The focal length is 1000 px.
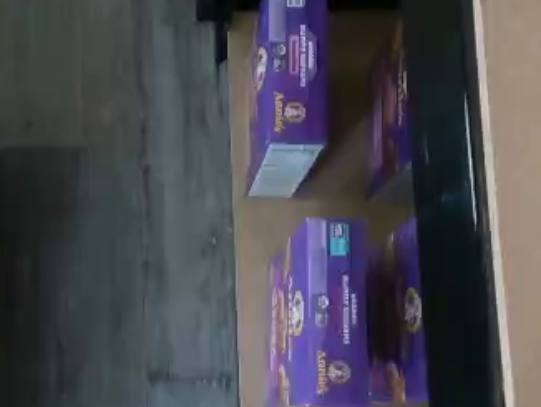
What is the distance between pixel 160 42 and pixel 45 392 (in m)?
0.371

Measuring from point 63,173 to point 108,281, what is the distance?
0.389ft

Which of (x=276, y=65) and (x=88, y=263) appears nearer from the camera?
(x=276, y=65)

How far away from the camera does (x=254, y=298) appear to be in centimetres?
91.9

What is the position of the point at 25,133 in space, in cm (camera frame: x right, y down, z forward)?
(-24.7, -7.1, 99.6)

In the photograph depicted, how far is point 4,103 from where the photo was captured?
99.9cm

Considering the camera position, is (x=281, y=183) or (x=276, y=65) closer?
(x=276, y=65)

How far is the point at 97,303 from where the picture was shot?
3.192 feet

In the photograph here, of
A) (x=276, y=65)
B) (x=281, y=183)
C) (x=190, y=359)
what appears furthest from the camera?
(x=190, y=359)

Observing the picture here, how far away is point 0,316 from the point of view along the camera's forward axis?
96.2 centimetres

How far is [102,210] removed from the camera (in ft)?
3.248

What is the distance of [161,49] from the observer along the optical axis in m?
1.026

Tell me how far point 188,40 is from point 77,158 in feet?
0.553

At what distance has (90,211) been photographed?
989 millimetres

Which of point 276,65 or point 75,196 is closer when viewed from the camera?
point 276,65

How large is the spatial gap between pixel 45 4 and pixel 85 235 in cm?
24.5

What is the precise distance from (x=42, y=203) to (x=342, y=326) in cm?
41.5

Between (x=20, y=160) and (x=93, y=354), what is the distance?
20.8 centimetres

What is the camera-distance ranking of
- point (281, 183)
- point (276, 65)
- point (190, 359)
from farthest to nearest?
point (190, 359)
point (281, 183)
point (276, 65)

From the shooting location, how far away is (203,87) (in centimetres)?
102.4

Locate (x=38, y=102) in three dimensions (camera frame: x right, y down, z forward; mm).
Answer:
(-235, -103, 1002)

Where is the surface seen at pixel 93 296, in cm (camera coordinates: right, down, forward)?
(-17.4, 9.2, 97.4)

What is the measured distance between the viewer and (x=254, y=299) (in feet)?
3.014
